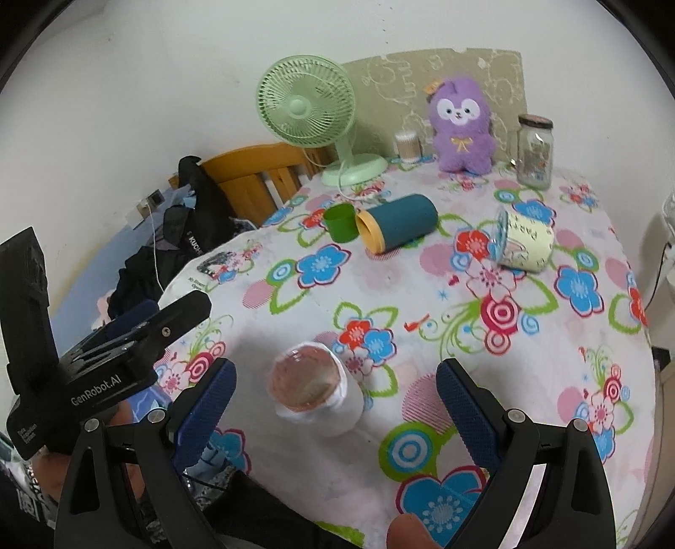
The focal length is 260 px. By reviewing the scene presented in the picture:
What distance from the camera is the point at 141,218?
1.061m

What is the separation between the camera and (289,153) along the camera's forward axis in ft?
2.355

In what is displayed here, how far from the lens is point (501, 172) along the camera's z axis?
442 mm

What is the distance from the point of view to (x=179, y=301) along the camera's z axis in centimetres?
13.0

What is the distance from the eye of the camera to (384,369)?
0.247m

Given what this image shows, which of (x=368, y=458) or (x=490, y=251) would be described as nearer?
(x=368, y=458)

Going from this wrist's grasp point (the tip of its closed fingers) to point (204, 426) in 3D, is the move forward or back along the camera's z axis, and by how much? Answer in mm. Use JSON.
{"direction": "back", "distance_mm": 54}

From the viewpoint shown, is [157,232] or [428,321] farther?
[157,232]

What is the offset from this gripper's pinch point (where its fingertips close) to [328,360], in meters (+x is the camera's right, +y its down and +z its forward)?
(-0.007, 0.020, 0.071)

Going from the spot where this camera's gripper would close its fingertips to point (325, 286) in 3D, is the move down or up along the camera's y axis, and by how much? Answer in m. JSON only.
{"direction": "up", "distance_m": 0.040}

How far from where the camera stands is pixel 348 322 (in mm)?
302

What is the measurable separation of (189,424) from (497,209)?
0.471 metres

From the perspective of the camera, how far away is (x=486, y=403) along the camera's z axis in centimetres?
7.3

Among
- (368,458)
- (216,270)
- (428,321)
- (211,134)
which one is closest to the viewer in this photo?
(368,458)

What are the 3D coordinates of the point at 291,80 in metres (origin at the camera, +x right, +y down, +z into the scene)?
(-0.086, -0.403, 0.377)

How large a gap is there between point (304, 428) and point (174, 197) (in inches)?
47.74

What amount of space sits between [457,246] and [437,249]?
1.21 inches

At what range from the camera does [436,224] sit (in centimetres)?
35.3

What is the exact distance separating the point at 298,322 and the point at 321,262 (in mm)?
111

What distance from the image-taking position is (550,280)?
9.53 inches

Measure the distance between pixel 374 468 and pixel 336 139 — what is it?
22.27 inches

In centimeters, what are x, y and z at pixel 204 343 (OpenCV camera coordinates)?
(-19.7, 8.2, 34.9)

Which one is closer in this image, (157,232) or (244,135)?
(244,135)

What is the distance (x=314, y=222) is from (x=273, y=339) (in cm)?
26.2

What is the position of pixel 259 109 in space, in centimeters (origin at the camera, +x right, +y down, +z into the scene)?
(-16.8, -39.3, 45.2)

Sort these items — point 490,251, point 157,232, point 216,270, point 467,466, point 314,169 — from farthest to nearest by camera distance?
1. point 157,232
2. point 314,169
3. point 216,270
4. point 490,251
5. point 467,466

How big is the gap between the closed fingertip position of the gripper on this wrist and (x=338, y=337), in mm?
163
